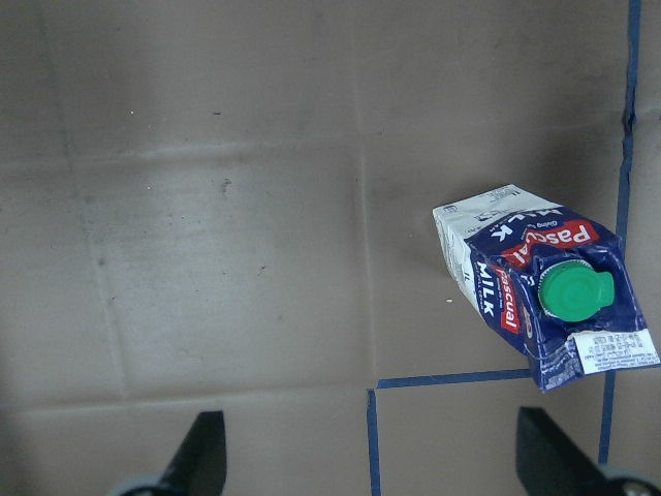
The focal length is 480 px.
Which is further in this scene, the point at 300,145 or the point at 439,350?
the point at 439,350

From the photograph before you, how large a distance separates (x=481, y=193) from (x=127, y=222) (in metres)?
0.318

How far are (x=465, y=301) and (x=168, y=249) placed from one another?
27.9cm

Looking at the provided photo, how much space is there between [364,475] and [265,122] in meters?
0.370

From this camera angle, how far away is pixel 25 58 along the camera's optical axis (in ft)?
1.301

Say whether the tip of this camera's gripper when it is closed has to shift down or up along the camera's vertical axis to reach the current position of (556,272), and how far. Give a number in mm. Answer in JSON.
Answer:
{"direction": "up", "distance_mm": 46}

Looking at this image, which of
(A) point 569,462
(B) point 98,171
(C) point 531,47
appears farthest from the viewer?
(B) point 98,171

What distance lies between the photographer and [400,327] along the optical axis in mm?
459

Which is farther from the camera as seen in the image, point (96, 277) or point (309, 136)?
point (96, 277)

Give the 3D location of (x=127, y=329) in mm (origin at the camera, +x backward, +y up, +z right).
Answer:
(-459, -76, -196)

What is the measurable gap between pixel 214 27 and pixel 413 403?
0.390 m

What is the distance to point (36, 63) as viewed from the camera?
398mm

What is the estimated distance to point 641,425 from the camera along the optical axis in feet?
1.604

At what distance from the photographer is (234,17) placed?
1.274 feet

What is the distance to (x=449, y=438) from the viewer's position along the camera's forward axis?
0.491 m

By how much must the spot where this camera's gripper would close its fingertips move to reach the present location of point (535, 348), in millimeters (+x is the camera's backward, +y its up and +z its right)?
(-99, 4, 98)

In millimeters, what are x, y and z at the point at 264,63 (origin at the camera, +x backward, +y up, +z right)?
(-398, 154, -56)

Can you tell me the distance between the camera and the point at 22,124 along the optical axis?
41.1 centimetres

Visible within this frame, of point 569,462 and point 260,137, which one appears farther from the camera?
point 260,137

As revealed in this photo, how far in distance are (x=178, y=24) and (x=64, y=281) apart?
0.254 meters

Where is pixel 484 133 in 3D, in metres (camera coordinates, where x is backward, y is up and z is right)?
(-0.412, 0.100, 0.131)

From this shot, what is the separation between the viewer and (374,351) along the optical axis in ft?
1.526

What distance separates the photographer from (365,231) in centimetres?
43.4

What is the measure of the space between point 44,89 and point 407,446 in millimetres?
475

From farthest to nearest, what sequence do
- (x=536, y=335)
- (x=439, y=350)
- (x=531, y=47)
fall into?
(x=439, y=350) > (x=531, y=47) > (x=536, y=335)

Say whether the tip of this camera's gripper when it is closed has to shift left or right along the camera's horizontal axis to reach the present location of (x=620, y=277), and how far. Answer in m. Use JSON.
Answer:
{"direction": "right", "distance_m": 0.138}

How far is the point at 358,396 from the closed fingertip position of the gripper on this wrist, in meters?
0.330
